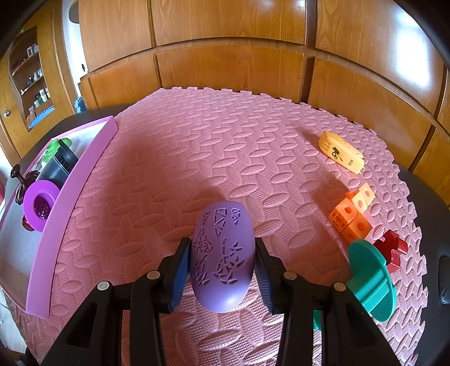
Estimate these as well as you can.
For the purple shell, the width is 3.9 centimetres.
